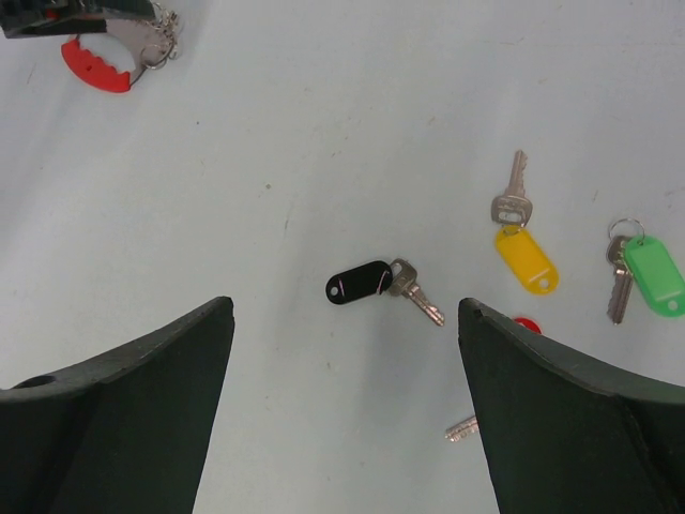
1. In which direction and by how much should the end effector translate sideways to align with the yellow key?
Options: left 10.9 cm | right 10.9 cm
right 10.9 cm
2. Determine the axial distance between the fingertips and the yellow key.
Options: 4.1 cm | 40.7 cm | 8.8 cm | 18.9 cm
8.8 cm
